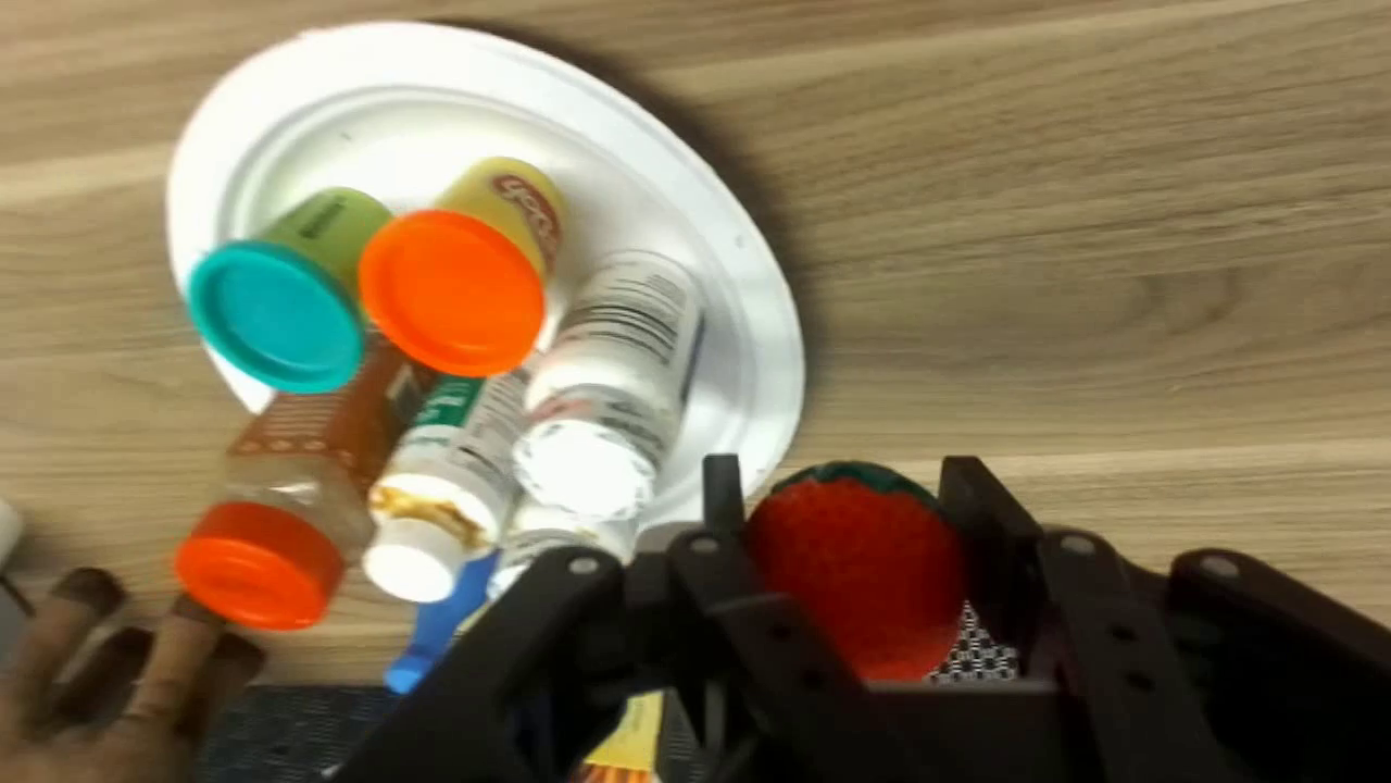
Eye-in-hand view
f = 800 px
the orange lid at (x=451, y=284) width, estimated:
2.0 in.
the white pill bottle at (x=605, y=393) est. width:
1.7 in.
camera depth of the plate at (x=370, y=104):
9.2 in.
